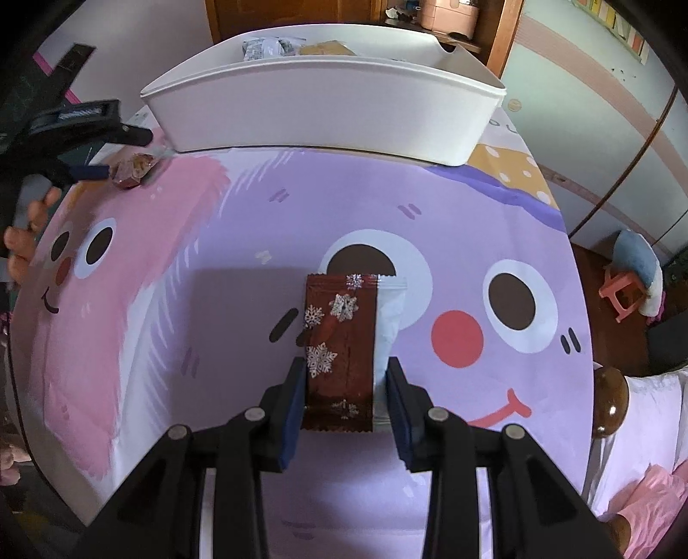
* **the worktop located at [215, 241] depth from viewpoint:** 0.160 m
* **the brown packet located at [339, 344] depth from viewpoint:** 0.103 m
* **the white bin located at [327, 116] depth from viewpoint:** 0.166 m
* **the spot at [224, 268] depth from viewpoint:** 0.152 m
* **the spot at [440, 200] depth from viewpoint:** 0.178 m
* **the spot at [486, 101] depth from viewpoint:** 0.123 m
